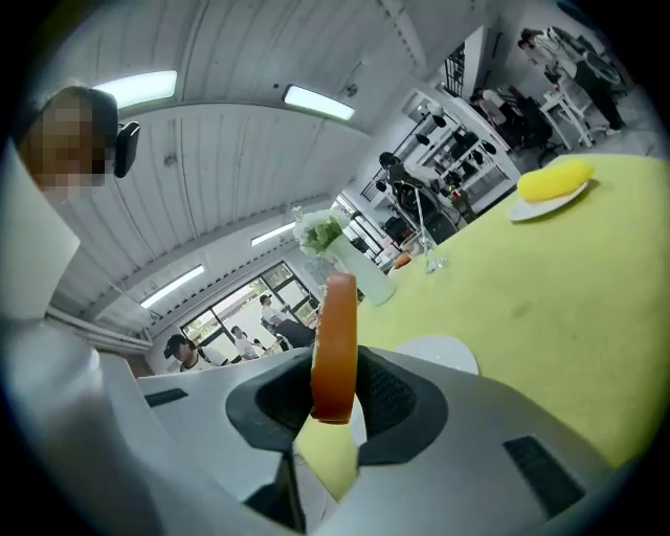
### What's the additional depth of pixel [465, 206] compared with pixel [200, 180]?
0.34 m

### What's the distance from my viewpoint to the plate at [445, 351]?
0.15 m

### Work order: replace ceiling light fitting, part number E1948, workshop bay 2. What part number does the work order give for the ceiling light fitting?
The part number given is E1948.

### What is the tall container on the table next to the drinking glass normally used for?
Holding flowers

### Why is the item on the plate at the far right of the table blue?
It isn't blue; the item on that plate is yellow.

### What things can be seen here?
Gripper, orange object, plates, yellow item, vase with flowers, glass, table, people, ceiling lights, windows

